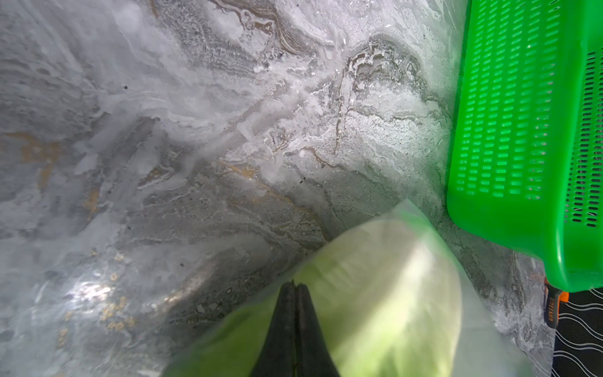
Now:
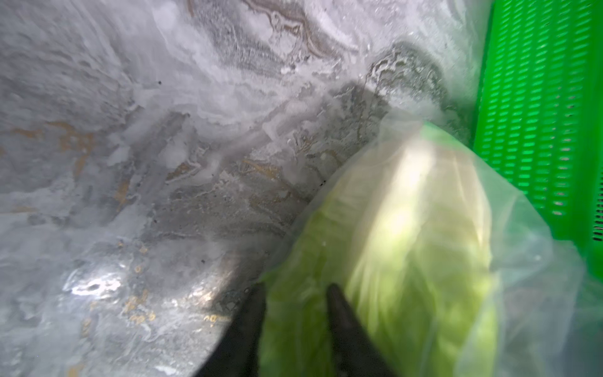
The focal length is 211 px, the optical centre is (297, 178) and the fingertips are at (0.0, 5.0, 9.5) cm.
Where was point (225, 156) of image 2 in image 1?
[200, 159]
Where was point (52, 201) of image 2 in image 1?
[18, 214]
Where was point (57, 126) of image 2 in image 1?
[18, 137]
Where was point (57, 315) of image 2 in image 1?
[31, 327]
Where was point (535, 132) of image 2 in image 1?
[512, 127]
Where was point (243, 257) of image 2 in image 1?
[223, 258]
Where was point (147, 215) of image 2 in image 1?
[120, 222]
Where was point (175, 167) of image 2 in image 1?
[147, 173]
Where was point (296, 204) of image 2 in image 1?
[276, 203]
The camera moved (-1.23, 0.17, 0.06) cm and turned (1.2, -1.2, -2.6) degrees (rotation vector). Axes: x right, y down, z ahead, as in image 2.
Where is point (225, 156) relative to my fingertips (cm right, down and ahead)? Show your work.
In image 1: (200, 159)
Lens distortion: small
Without the rotation = (200, 159) rotated by (-1.2, 1.2, 2.6) degrees = (206, 159)
Parallax in x = 206 − 225 = -19 px
Pixels from centre = 206 − 297 = -91 px
Depth = (focal length × move right − pixels from centre × move ahead) ÷ parallax = (211 × (-1.23) − (-91) × 0.06) ÷ (-19) = (-259.53 − (-5.46)) ÷ (-19) = -254.07 ÷ (-19) = 13.4 cm
Right of the camera = (x − centre x) × depth ÷ focal length = (225 − 297) × 13.4 ÷ 211 = -4.6 cm
Down from the camera = (y − centre y) × depth ÷ focal length = (156 − 178) × 13.4 ÷ 211 = -1.4 cm
From the fingertips = (right, down, depth) − fingertips = (-4.6, -1.4, 13.4) − (0.0, 5.0, 9.5) = (-4.6, -6.4, 3.9) cm
Between the fingers? no
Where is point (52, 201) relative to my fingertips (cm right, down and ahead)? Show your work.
In image 1: (18, 214)
Lens distortion: small
Without the rotation = (18, 214) rotated by (-1.2, 1.2, 2.6) degrees = (28, 205)
Parallax in x = 28 − 52 = -24 px
Pixels from centre = 28 − 297 = -269 px
Depth = (focal length × move right − pixels from centre × move ahead) ÷ parallax = (211 × (-1.23) − (-269) × 0.06) ÷ (-24) = (-259.53 − (-16.14)) ÷ (-24) = -243.39 ÷ (-24) = 10.1 cm
Right of the camera = (x − centre x) × depth ÷ focal length = (52 − 297) × 10.1 ÷ 211 = -11.7 cm
Down from the camera = (y − centre y) × depth ÷ focal length = (201 − 178) × 10.1 ÷ 211 = 1.1 cm
From the fingertips = (right, down, depth) − fingertips = (-11.7, 1.1, 10.1) − (0.0, 5.0, 9.5) = (-11.7, -3.9, 0.6) cm
Between the fingers? no
